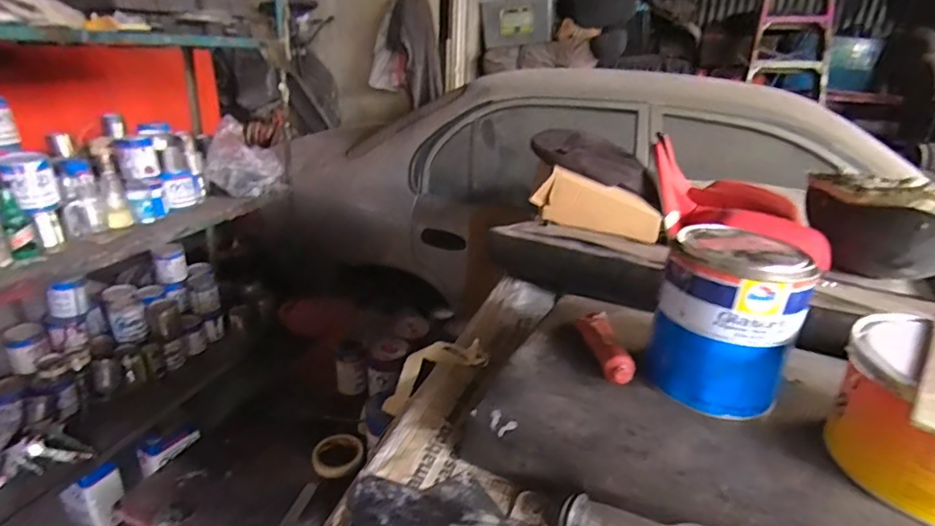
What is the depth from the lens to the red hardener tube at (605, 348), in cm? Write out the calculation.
Edges: (587, 313), (627, 383)
True size across the view ≈ 7.3 cm
Size in the image = √((627 − 587)² + (383 − 313)²) = 81 px
Focal length ≈ 510 px
Distance = focal length × true size ÷ size in the image = 510 × 7.3 ÷ 81 = 46.0 cm
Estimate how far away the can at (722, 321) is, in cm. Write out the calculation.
Edges: (755, 233), (696, 411)
True size across the view ≈ 14.9 cm
Size in the image = √((755 − 696)² + (411 − 233)²) = 188 px
Distance = focal length × true size ÷ size in the image = 510 × 14.9 ÷ 188 = 40.4 cm
